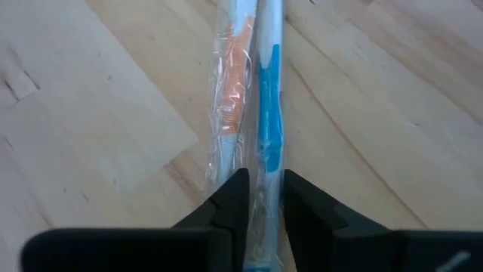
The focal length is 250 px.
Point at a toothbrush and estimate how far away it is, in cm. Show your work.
Pixel: (234, 112)
Edges: (221, 91), (245, 93)
Size in pixels = sqrt((245 - 221)^2 + (93 - 91)^2) = 24 px
Physical size: about 1.2 cm
Depth = focal length * physical size / size in pixels = 250 * 1.2 / 24 = 12.5 cm
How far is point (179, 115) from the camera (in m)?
0.118
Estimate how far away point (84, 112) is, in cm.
11.7
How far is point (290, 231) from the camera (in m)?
0.090
